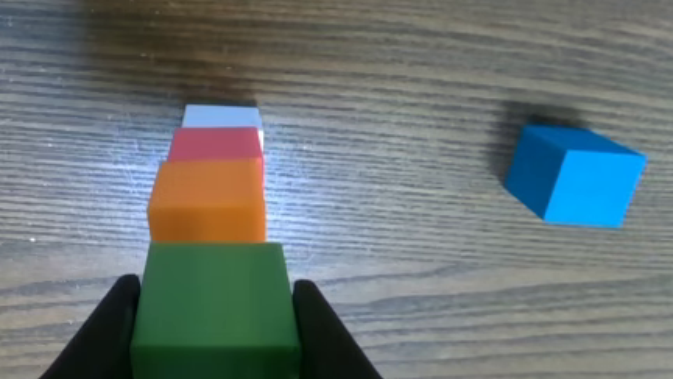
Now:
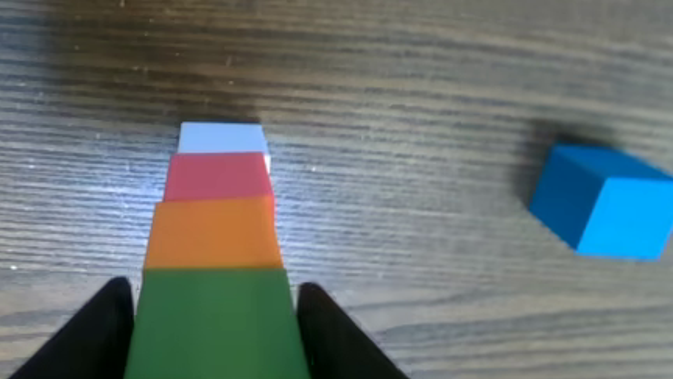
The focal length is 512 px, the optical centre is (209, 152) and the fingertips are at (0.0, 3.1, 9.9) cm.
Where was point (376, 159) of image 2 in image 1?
[361, 139]
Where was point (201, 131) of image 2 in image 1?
[203, 111]
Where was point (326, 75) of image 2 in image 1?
[314, 61]
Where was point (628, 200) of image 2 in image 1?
[586, 169]
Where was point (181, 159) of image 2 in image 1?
[184, 132]
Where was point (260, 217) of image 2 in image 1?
[252, 177]
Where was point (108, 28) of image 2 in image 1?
[119, 19]
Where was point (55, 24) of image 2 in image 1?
[72, 16]
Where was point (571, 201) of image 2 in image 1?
[539, 175]
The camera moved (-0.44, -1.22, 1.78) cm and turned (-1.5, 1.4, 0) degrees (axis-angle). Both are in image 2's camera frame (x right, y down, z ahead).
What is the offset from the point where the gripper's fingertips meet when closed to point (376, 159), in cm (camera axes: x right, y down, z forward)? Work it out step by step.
In image 1: (361, 139)
Lens distortion: small
Corrected for the turn = (361, 139) rotated by (1.5, -1.4, 0) degrees = (348, 126)
Disparity in y = 126 - 159 = -33 px
Pixels from centre = 126 - 152 = -26 px
Depth = (focal length * move down - pixels from centre * move ahead) / disparity = (512 * (-1.22) - (-26) * 1.78) / (-33) = (-624.64 - (-46.28)) / (-33) = -578.36 / (-33) = 17.5 cm
Right of the camera = (x - centre x) * depth / focal length = (376 - 209) * 17.5 / 512 = 5.7 cm
Down from the camera = (y - centre y) * depth / focal length = (159 - 152) * 17.5 / 512 = 0.2 cm
Offset = (right, down, depth) - fingertips = (5.7, 0.2, 17.5) - (0.0, 3.1, 9.9) = (5.7, -2.9, 7.6) cm
Would the fingertips close on that exact spot? no
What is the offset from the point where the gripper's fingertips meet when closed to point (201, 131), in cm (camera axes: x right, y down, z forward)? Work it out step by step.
In image 1: (203, 111)
Lens distortion: small
Corrected for the turn = (203, 111) rotated by (1.5, -1.4, 0) degrees = (190, 97)
Disparity in y = 97 - 131 = -34 px
Pixels from centre = 97 - 152 = -55 px
Depth = (focal length * move down - pixels from centre * move ahead) / disparity = (512 * (-1.22) - (-55) * 1.78) / (-34) = (-624.64 - (-97.9)) / (-34) = -526.74 / (-34) = 15.5 cm
Right of the camera = (x - centre x) * depth / focal length = (201 - 209) * 15.5 / 512 = -0.2 cm
Down from the camera = (y - centre y) * depth / focal length = (131 - 152) * 15.5 / 512 = -0.6 cm
Offset = (right, down, depth) - fingertips = (-0.2, -0.6, 15.5) - (0.0, 3.1, 9.9) = (-0.2, -3.7, 5.6) cm
Would the fingertips close on that exact spot? no
